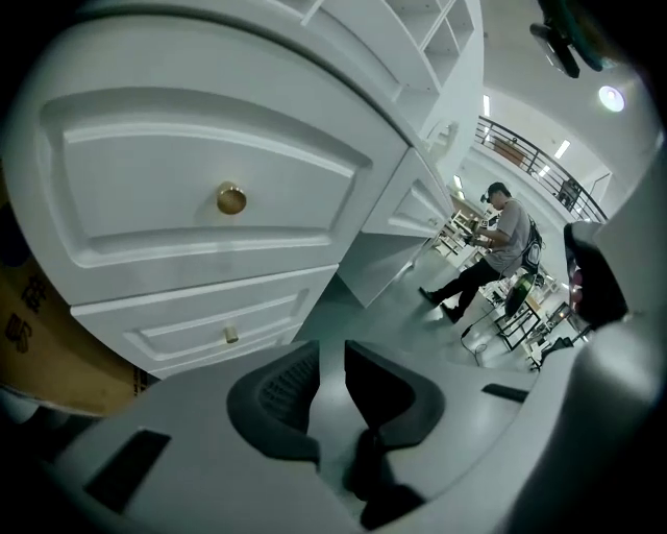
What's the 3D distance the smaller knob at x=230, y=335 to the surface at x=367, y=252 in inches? approximately 35.0 in
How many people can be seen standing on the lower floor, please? One person can be seen standing there.
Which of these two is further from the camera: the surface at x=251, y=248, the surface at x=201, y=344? the surface at x=201, y=344
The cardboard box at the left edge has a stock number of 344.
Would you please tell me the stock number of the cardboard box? The stock number of the cardboard box is 344.
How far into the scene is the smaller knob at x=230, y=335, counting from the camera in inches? approximately 8.3 in
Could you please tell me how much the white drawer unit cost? I can't tell from the photo.
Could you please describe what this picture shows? A wide-angle view from a gripper shows white drawers with gold-coloured knobs up close, while a person in a cap and grey T-shirt stands in a bright room with a railed upper level behind.
